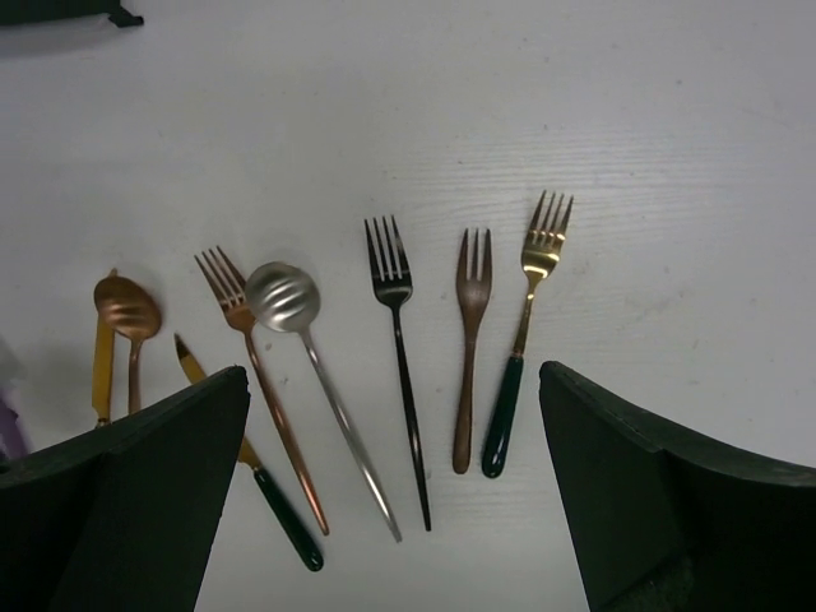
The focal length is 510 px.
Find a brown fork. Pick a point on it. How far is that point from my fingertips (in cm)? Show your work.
Where the fingertips would meet: pixel (392, 375), depth ≈ 14.9 cm
Brown fork: pixel (474, 286), depth ≈ 33.4 cm
Forward = object depth - fingertip depth = 33.4 - 14.9 = 18.5 cm
Right of the fingertips ≈ 4.8 cm
Down from the fingertips ≈ -3.5 cm
Straight-line distance = √(forward² + right² + down²) = √(18.5² + 4.8² + (-3.5)²) = 19.4 cm
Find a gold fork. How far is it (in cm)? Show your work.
Location: (545, 239)
Opposite edges: (482, 471), (557, 195)
Span in the image = √((557 - 482)² + (471 - 195)²) = 286 px
Actual span ≈ 18.9 cm
Depth = focal length × actual span / span in the image = 510 × 18.9 / 286 = 33.7 cm
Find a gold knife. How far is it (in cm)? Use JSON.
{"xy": [103, 353], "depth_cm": 37.2}
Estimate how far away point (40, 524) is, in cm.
6.6
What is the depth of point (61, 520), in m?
0.070
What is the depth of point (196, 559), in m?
0.113
